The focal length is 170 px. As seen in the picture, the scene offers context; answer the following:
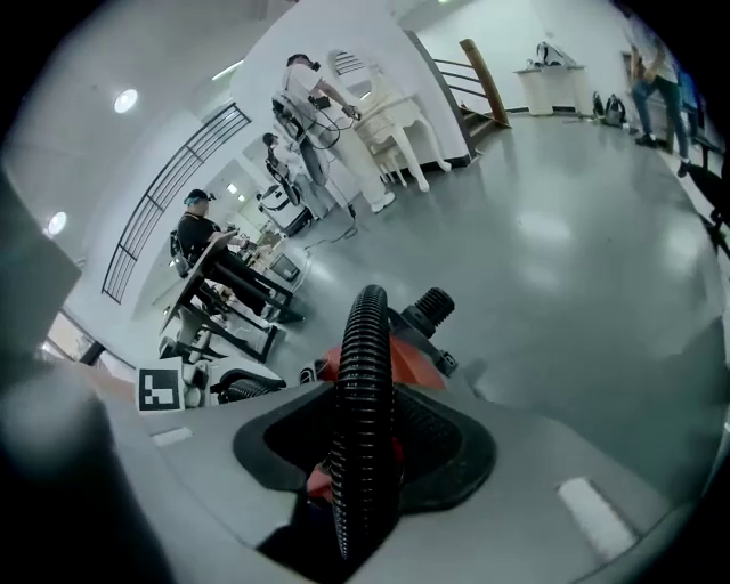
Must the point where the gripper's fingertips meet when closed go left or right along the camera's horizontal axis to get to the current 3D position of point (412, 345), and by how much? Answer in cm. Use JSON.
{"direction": "right", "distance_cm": 6.9}

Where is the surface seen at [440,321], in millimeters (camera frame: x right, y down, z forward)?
(113, 35, 245)

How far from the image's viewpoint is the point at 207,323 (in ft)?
2.999

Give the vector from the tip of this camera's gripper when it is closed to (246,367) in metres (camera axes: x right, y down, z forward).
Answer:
(-0.165, 0.049, 0.106)

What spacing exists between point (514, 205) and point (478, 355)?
85.4 cm

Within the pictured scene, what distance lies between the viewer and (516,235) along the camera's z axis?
622 millimetres

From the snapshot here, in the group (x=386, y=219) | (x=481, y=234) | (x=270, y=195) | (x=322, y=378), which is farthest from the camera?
(x=270, y=195)

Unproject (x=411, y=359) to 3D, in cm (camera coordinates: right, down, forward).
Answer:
(5.1, 6.9, 18.2)

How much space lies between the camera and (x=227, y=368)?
0.644 ft

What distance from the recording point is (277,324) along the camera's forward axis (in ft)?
4.774

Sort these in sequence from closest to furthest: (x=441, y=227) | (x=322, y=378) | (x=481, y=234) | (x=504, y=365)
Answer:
(x=322, y=378) < (x=504, y=365) < (x=481, y=234) < (x=441, y=227)

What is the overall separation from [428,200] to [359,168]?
72.1 cm

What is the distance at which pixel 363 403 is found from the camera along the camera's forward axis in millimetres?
89

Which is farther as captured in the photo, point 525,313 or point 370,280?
point 370,280

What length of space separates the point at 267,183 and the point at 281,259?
11.217 ft

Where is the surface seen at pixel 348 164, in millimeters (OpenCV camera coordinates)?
(-154, -1229, 1358)

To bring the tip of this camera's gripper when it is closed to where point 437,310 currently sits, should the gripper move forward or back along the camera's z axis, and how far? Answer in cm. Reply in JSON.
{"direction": "forward", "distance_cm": 13.6}

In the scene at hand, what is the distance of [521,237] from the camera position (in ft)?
1.956

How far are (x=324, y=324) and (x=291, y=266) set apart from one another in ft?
3.712

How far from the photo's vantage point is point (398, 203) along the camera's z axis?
1.472m

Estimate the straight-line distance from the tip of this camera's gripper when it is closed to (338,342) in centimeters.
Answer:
82.7

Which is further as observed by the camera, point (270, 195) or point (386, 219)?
point (270, 195)

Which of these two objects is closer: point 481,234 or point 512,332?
point 512,332

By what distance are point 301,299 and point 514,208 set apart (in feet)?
5.374

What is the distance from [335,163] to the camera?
213.6cm

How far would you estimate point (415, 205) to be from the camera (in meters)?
1.273

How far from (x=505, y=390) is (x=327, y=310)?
1006mm
